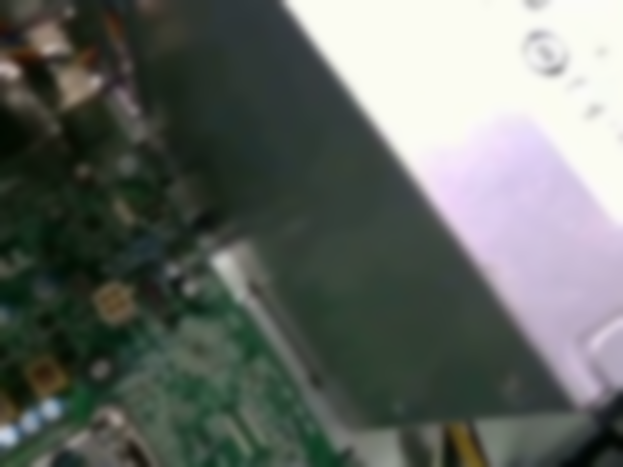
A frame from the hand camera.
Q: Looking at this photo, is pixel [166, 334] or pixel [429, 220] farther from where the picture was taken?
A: pixel [166, 334]
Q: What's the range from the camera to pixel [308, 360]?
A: approximately 22.4 cm
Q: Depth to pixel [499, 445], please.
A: approximately 22.8 cm
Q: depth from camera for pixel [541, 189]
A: approximately 9.0 cm
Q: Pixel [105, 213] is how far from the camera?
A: approximately 22.6 cm
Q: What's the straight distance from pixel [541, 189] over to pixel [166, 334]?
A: approximately 15.3 cm
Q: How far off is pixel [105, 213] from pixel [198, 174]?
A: approximately 4.1 cm
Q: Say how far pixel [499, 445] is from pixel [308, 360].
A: approximately 7.3 cm
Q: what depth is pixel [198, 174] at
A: approximately 20.9 cm
